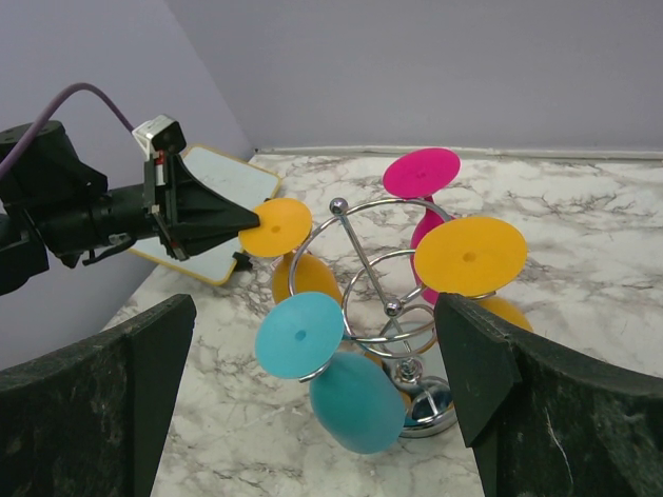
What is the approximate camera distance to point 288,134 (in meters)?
1.013

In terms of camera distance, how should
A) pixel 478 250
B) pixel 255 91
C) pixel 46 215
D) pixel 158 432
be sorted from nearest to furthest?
pixel 158 432, pixel 478 250, pixel 46 215, pixel 255 91

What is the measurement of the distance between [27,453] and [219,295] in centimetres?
70.1

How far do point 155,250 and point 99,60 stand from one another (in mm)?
382

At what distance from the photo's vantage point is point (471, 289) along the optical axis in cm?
26.5

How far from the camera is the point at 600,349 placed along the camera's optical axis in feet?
1.509

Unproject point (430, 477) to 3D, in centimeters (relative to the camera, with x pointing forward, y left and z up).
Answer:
(43.4, -10.5, -24.3)

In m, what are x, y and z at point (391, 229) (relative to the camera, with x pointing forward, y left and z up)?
(0.708, -0.102, 0.033)

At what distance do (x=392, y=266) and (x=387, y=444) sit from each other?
30.5 centimetres

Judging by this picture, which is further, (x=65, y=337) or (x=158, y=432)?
(x=65, y=337)

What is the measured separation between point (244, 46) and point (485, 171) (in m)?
0.555

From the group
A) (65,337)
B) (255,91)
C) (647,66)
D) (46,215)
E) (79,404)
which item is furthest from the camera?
(255,91)

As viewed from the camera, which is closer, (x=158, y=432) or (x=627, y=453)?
(x=627, y=453)

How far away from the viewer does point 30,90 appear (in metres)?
0.694

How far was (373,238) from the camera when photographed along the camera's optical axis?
706 millimetres

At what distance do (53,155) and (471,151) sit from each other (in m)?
0.662

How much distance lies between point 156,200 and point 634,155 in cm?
68.3

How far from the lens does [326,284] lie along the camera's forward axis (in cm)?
45.8

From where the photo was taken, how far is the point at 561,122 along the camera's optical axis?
2.191ft

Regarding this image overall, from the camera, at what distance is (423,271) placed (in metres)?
0.286

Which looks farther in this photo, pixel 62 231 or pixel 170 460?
pixel 170 460

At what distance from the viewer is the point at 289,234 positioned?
0.398 metres

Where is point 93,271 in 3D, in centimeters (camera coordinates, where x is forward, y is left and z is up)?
(81.9, 47.3, -4.5)
